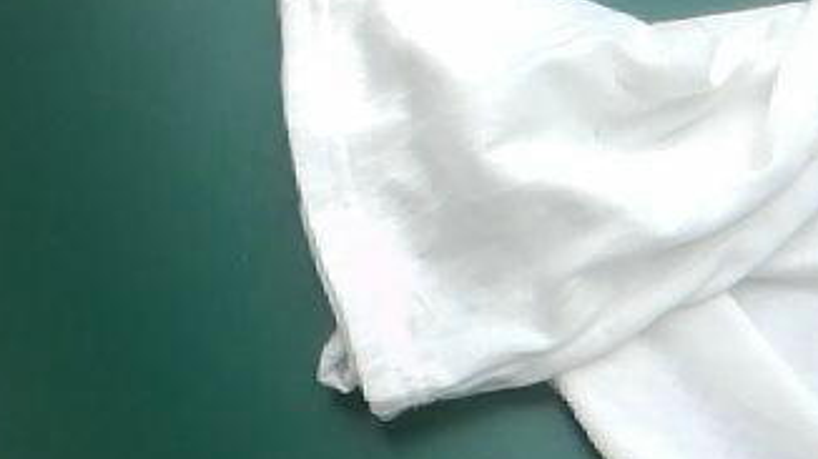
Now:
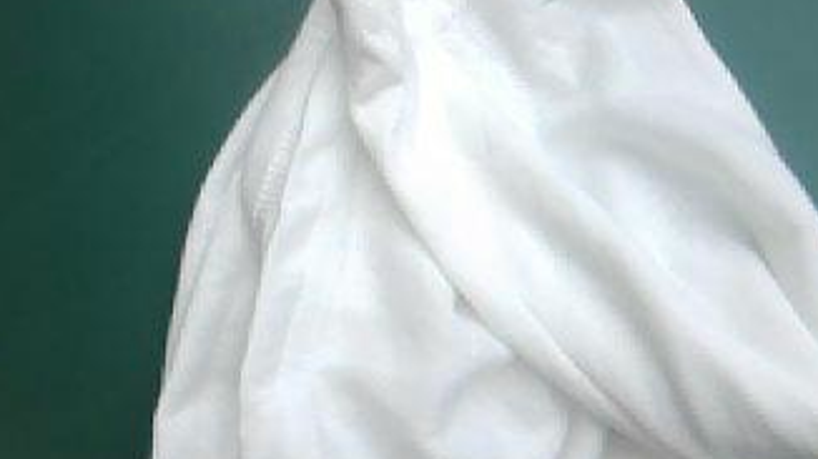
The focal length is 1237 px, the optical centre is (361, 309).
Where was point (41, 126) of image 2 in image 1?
[150, 390]
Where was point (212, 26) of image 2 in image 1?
[270, 302]
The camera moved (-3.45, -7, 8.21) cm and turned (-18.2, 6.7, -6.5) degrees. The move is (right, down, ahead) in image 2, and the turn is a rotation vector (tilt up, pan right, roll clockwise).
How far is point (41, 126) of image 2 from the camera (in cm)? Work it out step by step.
Match in image 1: (150, 390)
Lens distortion: small
Corrected for the turn = (150, 390) rotated by (18.2, -6.7, 6.5) degrees = (1, -48)
Parallax in y = -48 − 126 = -174 px
Pixels from centre = -48 − 309 = -357 px
Depth = (focal length × move down − pixels from centre × move ahead) ÷ parallax = (1237 × (-7) − (-357) × 8.21) ÷ (-174) = (-8659 − (-2930.97)) ÷ (-174) = -5728.03 ÷ (-174) = 32.9 cm
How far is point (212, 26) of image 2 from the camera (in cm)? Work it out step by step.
Match in image 1: (270, 302)
Lens distortion: small
Corrected for the turn = (270, 302) rotated by (18.2, -6.7, 6.5) degrees = (137, -129)
Parallax in y = -129 − 26 = -155 px
Pixels from centre = -129 − 309 = -438 px
Depth = (focal length × move down − pixels from centre × move ahead) ÷ parallax = (1237 × (-7) − (-438) × 8.21) ÷ (-155) = (-8659 − (-3595.98)) ÷ (-155) = -5063.02 ÷ (-155) = 32.7 cm
